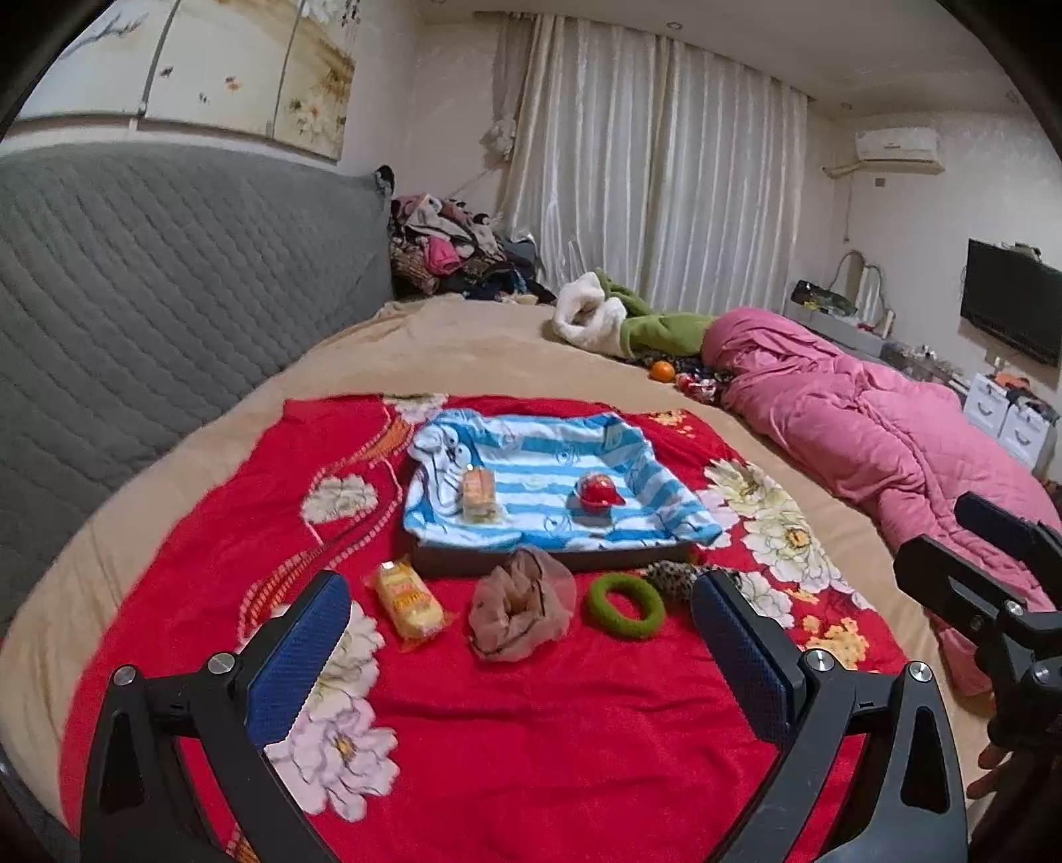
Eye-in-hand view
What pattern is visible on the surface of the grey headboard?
A quilted diamond pattern
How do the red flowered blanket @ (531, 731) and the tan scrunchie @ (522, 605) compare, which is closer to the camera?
The red flowered blanket.
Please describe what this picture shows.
The picture shows a bedroom in which gripper jaws extend over a bed spread with a red floral cloth, on which rest a cloth-lined tray and several small objects, with a pink quilt, a pile of clothes and pale curtains beyond.
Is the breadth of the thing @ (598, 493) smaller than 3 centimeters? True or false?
False.
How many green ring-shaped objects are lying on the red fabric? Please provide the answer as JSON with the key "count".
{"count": 1}
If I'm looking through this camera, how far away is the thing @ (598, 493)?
Roughly 47.9 centimeters.
